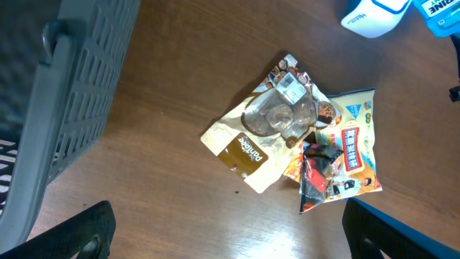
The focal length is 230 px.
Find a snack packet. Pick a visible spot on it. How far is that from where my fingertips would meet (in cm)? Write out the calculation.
Where the fingertips would meet: pixel (228, 212), depth ≈ 9.5 cm
Snack packet: pixel (253, 139), depth ≈ 41.7 cm
Forward = object depth - fingertip depth = 41.7 - 9.5 = 32.2 cm
Right of the fingertips ≈ 4.0 cm
Down from the fingertips ≈ -1.7 cm
Distance = √(forward² + right² + down²) = √(32.2² + 4.0² + (-1.7)²) = 32.5 cm
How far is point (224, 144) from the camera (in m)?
0.421
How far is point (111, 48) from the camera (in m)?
0.258
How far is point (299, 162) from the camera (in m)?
0.440
